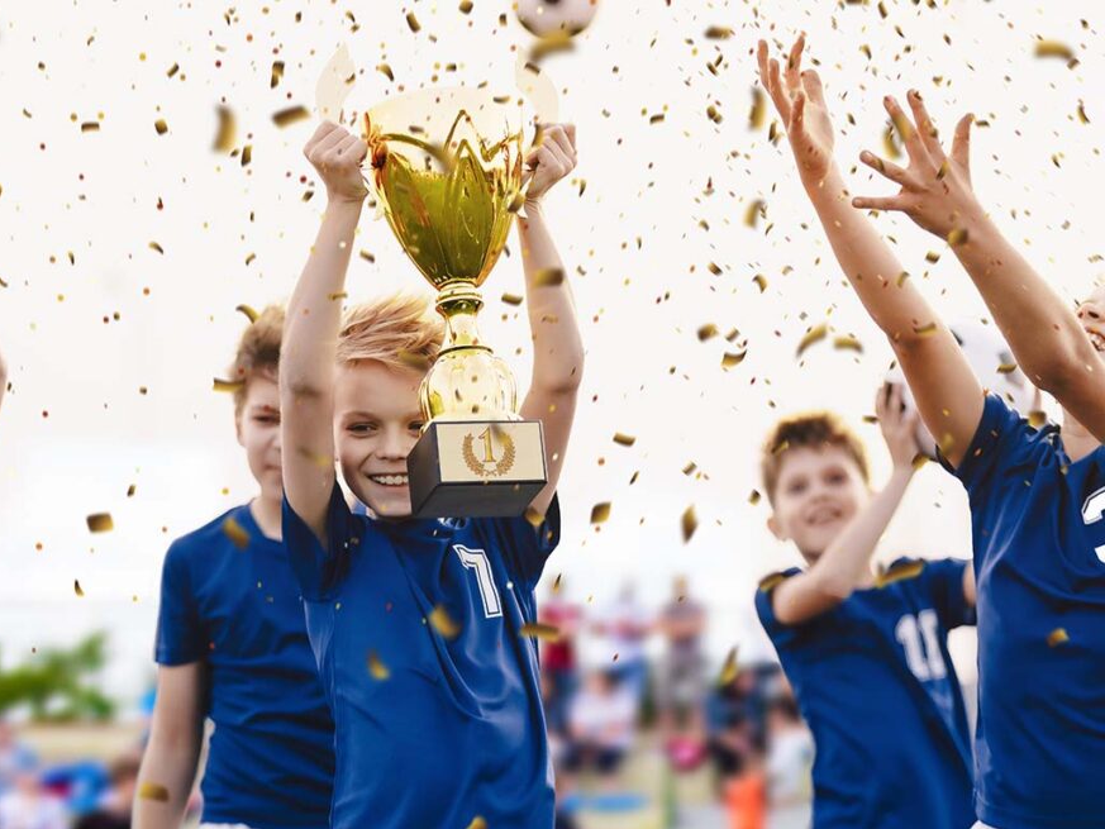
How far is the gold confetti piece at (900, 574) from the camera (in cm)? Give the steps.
Edges: (878, 578), (923, 567)
True size ≈ 12.5 cm
Size in the image = √((923 - 878)² + (578 - 567)²) = 46 px
Focal length ≈ 1780 px
Depth = focal length × true size / size in the image = 1780 × 12.5 / 46 = 483.7 cm
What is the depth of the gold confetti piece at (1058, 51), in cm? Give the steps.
Edges: (1034, 49), (1077, 59)
True size ≈ 8.7 cm
Size in the image = √((1077 - 1034)² + (59 - 49)²) = 44 px
Depth = focal length × true size / size in the image = 1780 × 8.7 / 44 = 352.0 cm
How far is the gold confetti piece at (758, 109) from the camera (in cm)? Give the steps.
Edges: (758, 86), (752, 131)
True size ≈ 8.8 cm
Size in the image = √((758 - 752)² + (131 - 86)²) = 45 px
Depth = focal length × true size / size in the image = 1780 × 8.8 / 45 = 348.1 cm
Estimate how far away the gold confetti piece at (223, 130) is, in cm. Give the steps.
Edges: (226, 104), (223, 152)
True size ≈ 8.8 cm
Size in the image = √((226 - 223)² + (152 - 104)²) = 48 px
Depth = focal length × true size / size in the image = 1780 × 8.8 / 48 = 326.3 cm
